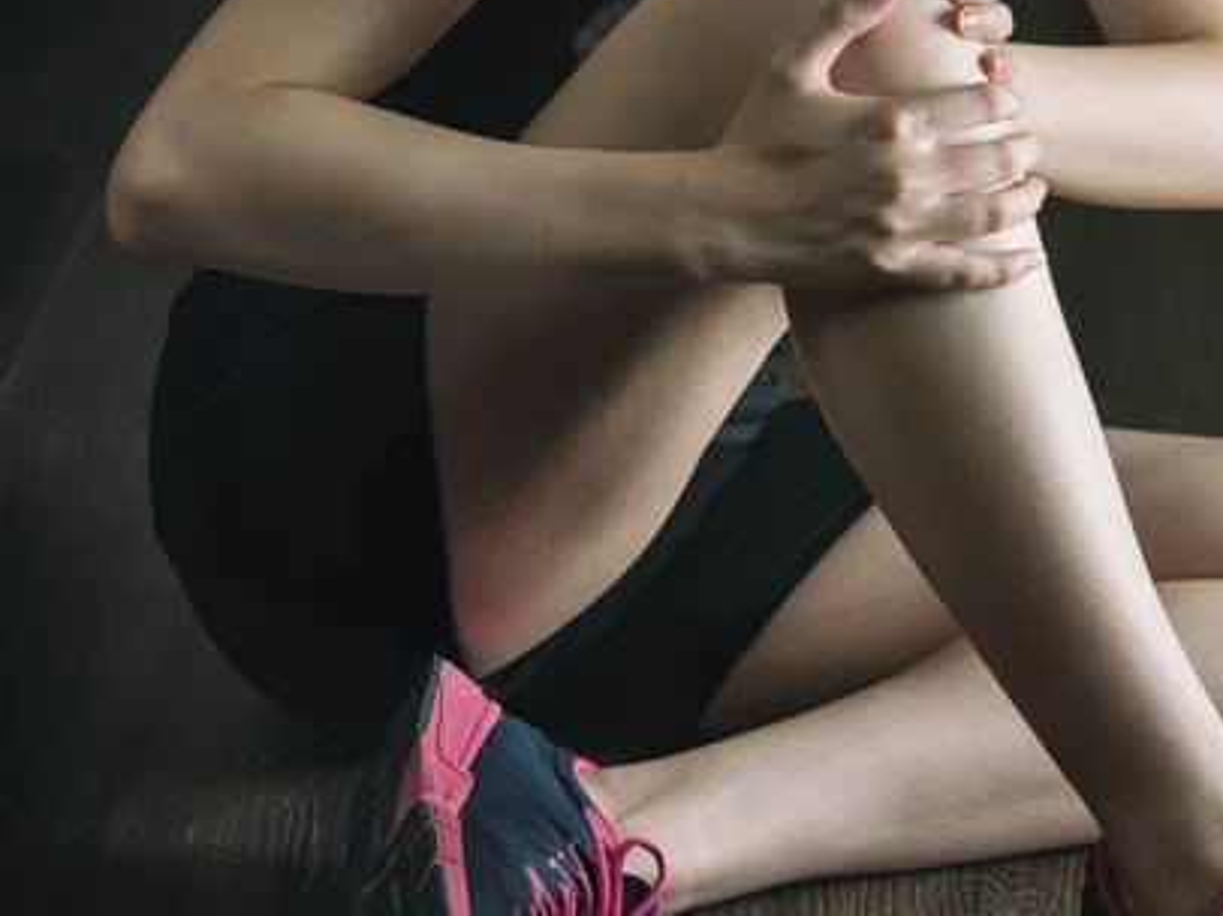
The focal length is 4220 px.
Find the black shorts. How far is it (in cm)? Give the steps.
Location: (369, 531)
Edges: (152, 447), (772, 610)
Span in the image = sqrt((772 - 152)^2 + (610 - 447)^2) = 641 px
Real span ≈ 29.0 cm
Depth = focal length * real span / span in the image = 4220 * 29.0 / 641 = 190.9 cm
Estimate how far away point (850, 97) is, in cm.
165.4
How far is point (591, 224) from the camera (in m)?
1.676
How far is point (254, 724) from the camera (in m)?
2.077
